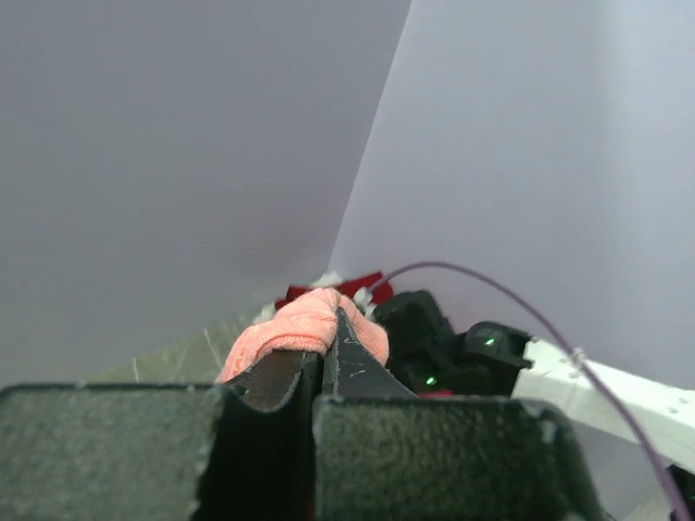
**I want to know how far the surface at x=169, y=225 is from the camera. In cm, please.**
Roughly 69.2 centimetres from the viewpoint.

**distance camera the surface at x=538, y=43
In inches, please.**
Estimated at 26.3 inches.

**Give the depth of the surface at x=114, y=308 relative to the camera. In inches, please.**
27.7 inches.

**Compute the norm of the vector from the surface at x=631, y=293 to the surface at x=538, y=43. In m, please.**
About 0.425 metres, straight-line.

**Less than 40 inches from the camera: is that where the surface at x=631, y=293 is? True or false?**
True.

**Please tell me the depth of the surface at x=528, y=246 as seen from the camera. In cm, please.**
About 76.6 centimetres from the camera.

